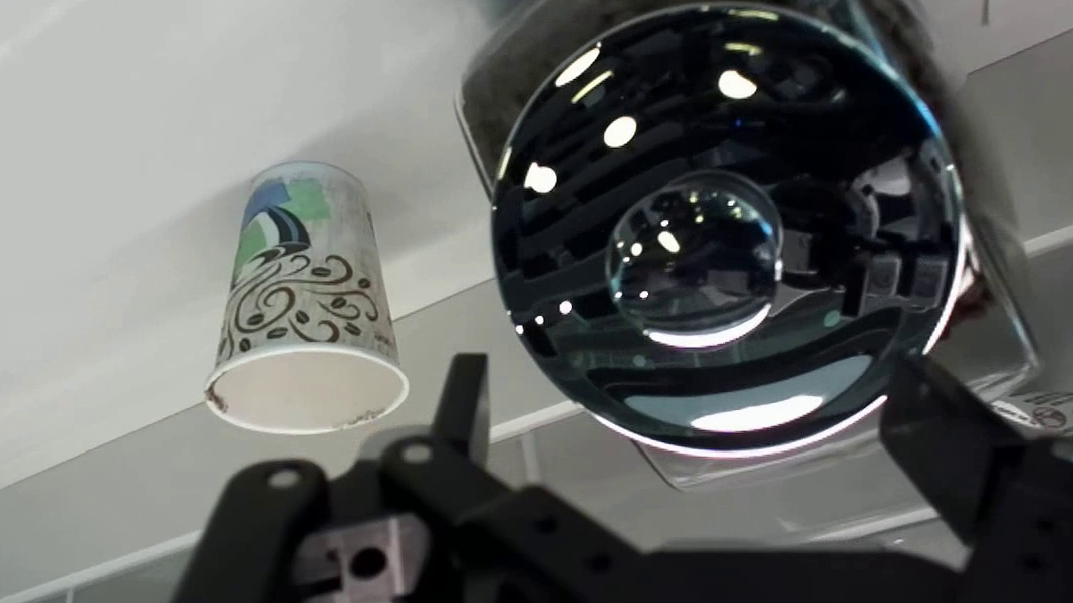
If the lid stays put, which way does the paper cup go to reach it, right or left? right
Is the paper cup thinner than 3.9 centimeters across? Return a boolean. False
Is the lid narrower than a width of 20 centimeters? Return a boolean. True
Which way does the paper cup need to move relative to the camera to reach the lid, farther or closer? closer
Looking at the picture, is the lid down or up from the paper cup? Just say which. up
